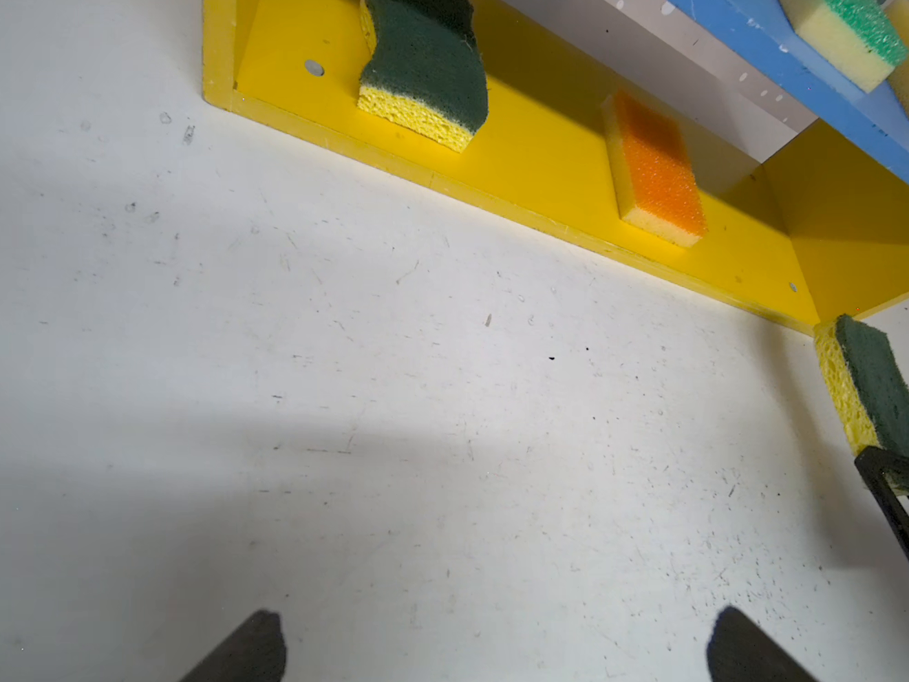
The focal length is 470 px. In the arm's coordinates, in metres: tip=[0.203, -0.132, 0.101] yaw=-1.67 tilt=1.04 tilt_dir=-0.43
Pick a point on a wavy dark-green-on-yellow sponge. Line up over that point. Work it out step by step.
Wavy dark-green-on-yellow sponge: pixel (424, 79)
Going straight down, the gripper lands at: (360, 633)
Error right in the picture ≈ -0.007 m (measured in the arm's xy plane; from this camera angle, the point appears right of the landing spot)
Error up in the picture ≈ 0.242 m
Picture right, in the arm's axes = (cos(yaw), sin(yaw)) = (cos(-1.67), sin(-1.67)) = (-0.099, -0.995)
Picture up, in the arm's axes = (-sin(yaw), cos(yaw)) = (0.995, -0.099)
Move = error right × picture right + error up × picture up = -0.007 × (-0.099, -0.995) + 0.242 × (0.995, -0.099) = (0.241, -0.017) m
Goal = tip + move = (0.203, -0.132) + (0.241, -0.017) = (0.444, -0.149) m
Length of the move = √(0.241² + (-0.017)²) = 0.242 m
Already lined up (within 0.02 m)? 0.242 ≥ 0.02, so no
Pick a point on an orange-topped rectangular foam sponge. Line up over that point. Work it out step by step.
Orange-topped rectangular foam sponge: pixel (658, 203)
Going straight down, the gripper lands at: (360, 633)
Error right in the picture ≈ 0.172 m
Error up in the picture ≈ 0.250 m
Picture right, in the arm's axes = (cos(yaw), sin(yaw)) = (cos(-1.67), sin(-1.67)) = (-0.099, -0.995)
Picture up, in the arm's axes = (-sin(yaw), cos(yaw)) = (0.995, -0.099)
Move = error right × picture right + error up × picture up = 0.172 × (-0.099, -0.995) + 0.250 × (0.995, -0.099) = (0.232, -0.196) m
Goal = tip + move = (0.203, -0.132) + (0.232, -0.196) = (0.435, -0.328) m
Length of the move = √(0.232² + (-0.196)²) = 0.304 m
Already lined up (within 0.02 m)? 0.304 ≥ 0.02, so no
